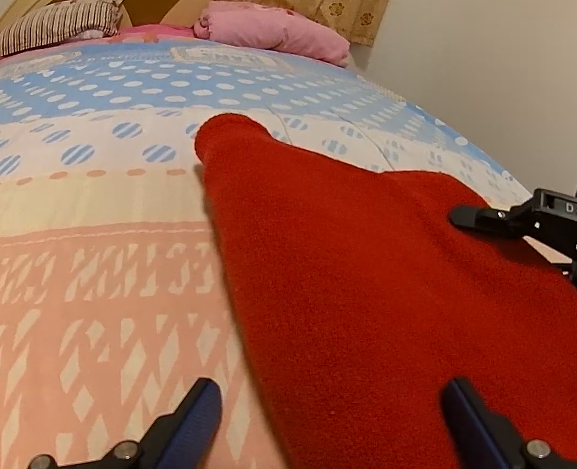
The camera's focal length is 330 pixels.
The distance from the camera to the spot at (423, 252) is 0.184 meters.
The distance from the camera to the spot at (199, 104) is 0.401 meters.
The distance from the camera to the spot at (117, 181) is 0.226 meters.
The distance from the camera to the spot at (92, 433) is 0.091 meters.
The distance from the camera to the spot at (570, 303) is 0.143 meters.
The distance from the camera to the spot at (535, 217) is 0.166 meters.
